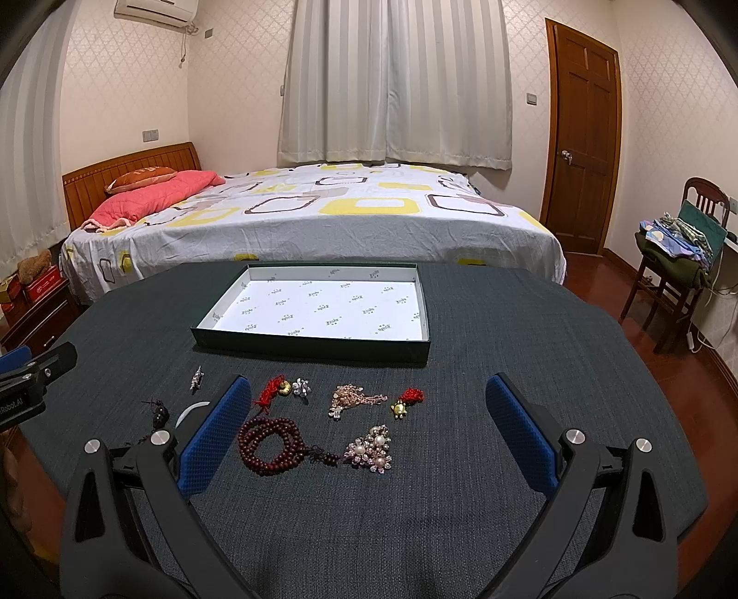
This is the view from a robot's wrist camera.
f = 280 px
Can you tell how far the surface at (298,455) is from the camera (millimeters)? around 233 millimeters
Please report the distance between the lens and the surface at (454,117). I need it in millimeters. around 1588 millimeters
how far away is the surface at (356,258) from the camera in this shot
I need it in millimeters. around 677 millimeters
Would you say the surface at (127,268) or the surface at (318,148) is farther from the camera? the surface at (318,148)
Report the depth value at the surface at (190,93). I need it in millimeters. around 1596 millimeters
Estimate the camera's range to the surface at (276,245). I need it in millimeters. around 693 millimeters
